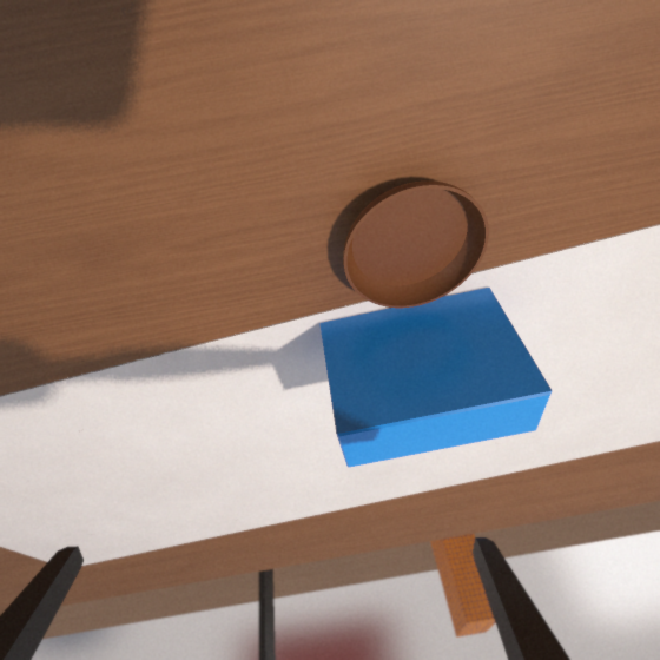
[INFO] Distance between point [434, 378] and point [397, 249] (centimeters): 5
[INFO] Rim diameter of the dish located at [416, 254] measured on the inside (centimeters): 5
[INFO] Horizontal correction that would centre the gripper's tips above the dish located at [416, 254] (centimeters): 6
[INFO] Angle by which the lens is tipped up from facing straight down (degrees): 47
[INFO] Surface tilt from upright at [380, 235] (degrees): 90
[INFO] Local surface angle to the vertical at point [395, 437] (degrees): 90
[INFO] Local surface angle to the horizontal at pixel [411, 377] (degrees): 90
